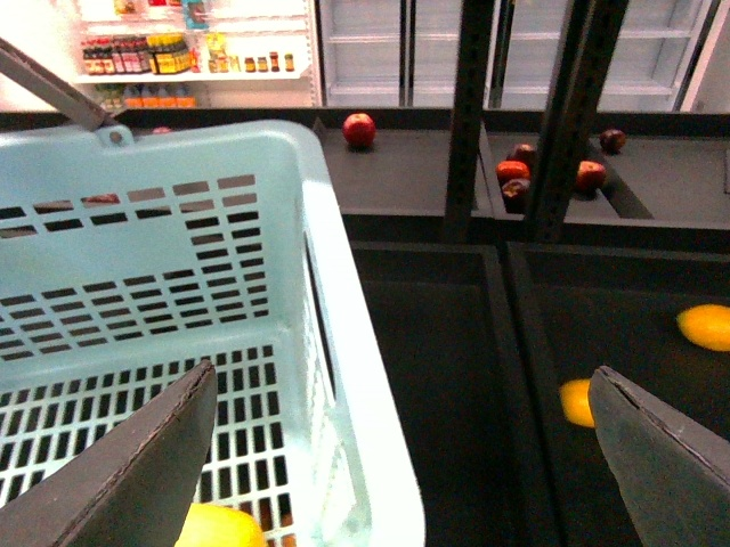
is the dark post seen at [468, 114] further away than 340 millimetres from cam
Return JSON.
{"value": true}
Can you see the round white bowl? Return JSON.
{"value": false}
